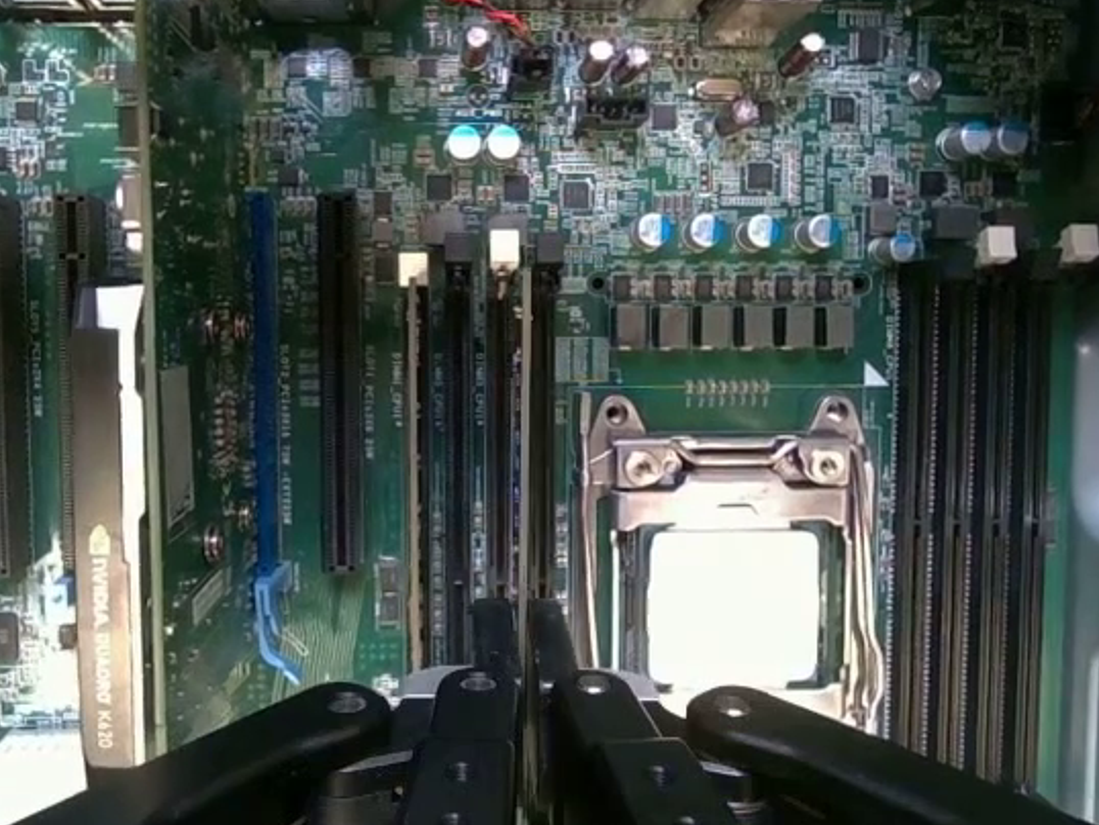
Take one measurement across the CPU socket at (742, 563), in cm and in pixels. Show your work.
Physical size ≈ 7.2 cm
Edge pixels: (585, 563), (873, 563)
Size in the image = 873 - 585 = 288 px
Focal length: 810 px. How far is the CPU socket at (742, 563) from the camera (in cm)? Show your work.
Depth = focal length * physical size / size in the image = 810 * 7.2 / 288 = 20.2 cm
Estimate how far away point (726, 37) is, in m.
0.191
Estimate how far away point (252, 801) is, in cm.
8.6
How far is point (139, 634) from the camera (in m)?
0.128
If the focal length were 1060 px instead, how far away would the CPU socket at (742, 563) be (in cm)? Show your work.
Depth = focal length * physical size / size in the image = 1060 * 7.2 / 288 = 26.5 cm
